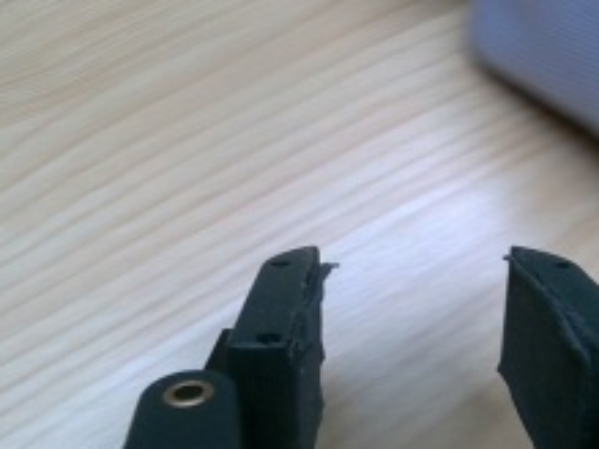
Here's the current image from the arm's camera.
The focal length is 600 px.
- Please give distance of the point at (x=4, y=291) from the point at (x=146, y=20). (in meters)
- About 0.09 meters apart.
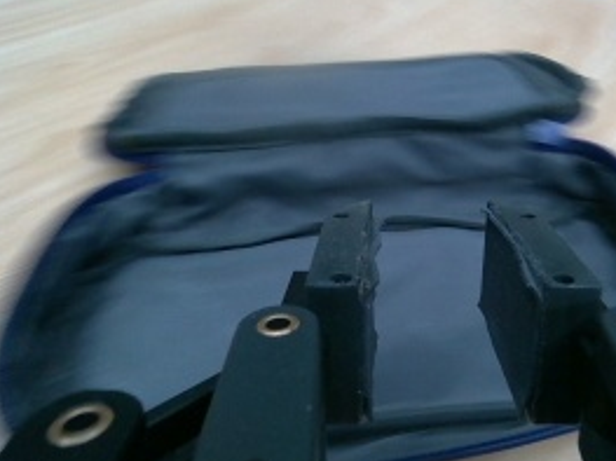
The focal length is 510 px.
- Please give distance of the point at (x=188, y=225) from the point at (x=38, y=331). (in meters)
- About 0.07 meters apart.
